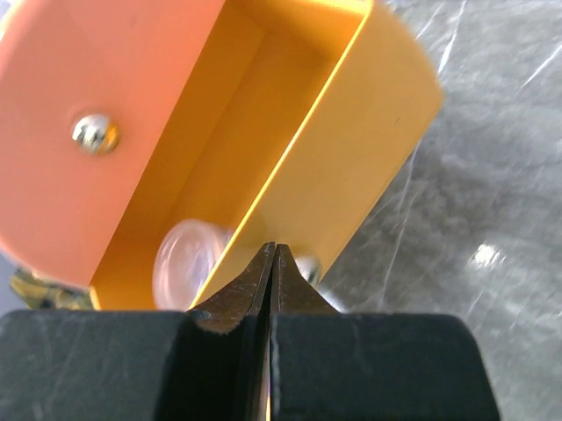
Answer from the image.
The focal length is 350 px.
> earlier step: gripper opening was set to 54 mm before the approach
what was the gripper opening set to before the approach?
it was set to 54 mm.
> Distance from camera to the point at (x=186, y=263) minus distance to the spot at pixel (x=151, y=14): what is it? Answer in m. Leave out the unit.
0.044
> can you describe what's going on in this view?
a dark two-fingered gripper is reaching toward an open yellow-orange container with a pinkish-orange panel beside it that has a shiny round knob. there's something clear and round inside the container, and it all sits on a grey marble-patterned surface.
> Is it the spot at pixel (x=275, y=352) or the spot at pixel (x=35, y=226) that's farther from the camera?
spot at pixel (x=35, y=226)
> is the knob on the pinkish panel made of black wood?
no, it's shiny silver metal
